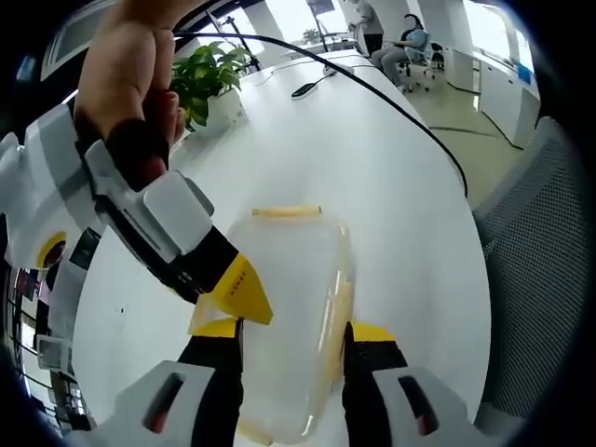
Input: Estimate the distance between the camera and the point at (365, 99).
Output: Close to 15.2 inches.
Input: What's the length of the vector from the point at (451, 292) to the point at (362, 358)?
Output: Best guess: 5.8 inches.
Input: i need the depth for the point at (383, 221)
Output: Its depth is about 8.2 inches.
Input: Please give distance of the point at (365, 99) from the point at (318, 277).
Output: Best guess: 17.4 inches.
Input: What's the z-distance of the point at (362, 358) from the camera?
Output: Close to 2.6 inches.
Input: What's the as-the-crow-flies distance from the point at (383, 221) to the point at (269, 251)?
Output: Just about 5.5 inches.
